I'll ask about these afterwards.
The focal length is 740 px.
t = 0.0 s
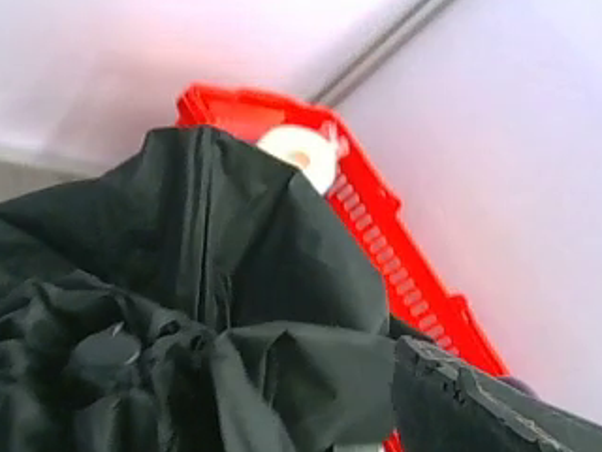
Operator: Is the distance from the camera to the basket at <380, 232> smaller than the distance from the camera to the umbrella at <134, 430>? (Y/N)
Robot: N.
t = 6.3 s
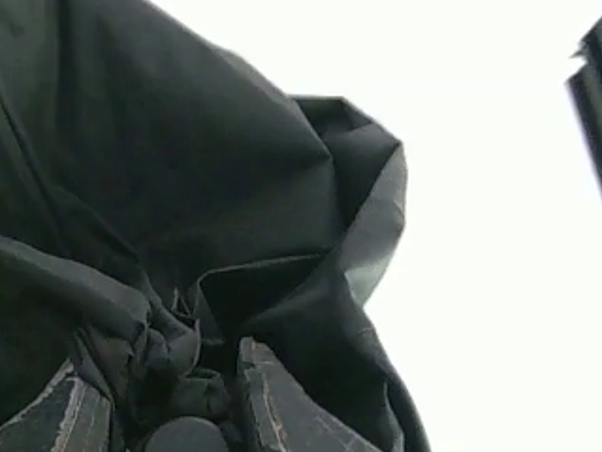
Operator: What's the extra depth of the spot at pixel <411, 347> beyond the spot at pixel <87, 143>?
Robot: 26.6 inches.
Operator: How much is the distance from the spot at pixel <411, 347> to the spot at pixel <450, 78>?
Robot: 15.2 inches.
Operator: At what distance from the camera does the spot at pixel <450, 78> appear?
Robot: 41.3 inches.
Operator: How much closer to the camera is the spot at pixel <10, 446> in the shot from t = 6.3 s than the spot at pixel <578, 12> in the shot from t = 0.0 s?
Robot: 31.5 inches.
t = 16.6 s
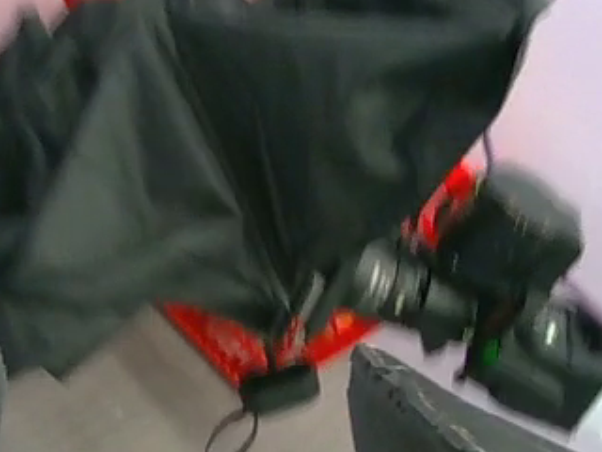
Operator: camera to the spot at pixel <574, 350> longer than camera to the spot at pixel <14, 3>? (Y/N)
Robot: N.
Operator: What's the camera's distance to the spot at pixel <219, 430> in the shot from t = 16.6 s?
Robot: 28.3 inches.
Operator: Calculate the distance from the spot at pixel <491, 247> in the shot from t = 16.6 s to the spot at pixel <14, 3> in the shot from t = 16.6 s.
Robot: 25.1 inches.
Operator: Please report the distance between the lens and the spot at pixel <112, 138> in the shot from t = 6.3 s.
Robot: 8.0 inches.
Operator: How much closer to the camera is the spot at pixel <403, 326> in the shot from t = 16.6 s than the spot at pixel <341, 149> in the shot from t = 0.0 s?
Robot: 19.0 inches.
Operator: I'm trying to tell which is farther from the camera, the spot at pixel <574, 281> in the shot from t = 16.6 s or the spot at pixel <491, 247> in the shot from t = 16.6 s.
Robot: The spot at pixel <574, 281> in the shot from t = 16.6 s.
